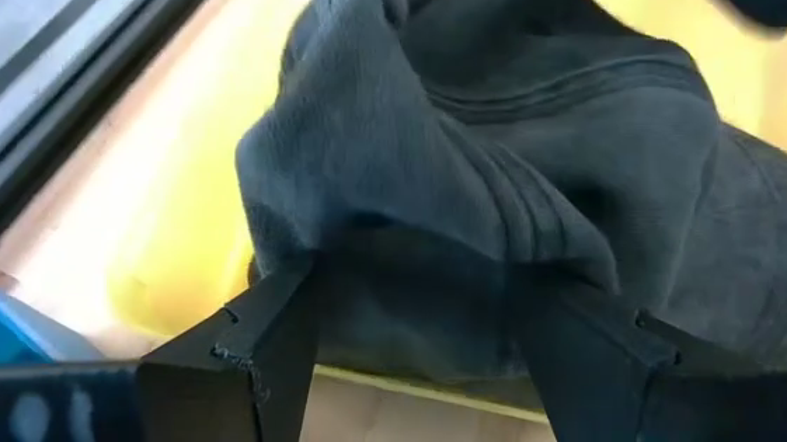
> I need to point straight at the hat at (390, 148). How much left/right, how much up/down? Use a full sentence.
Aligning the claw with the hat at (390, 148) in the gripper's frame takes 0.8 centimeters left and 3.5 centimeters up.
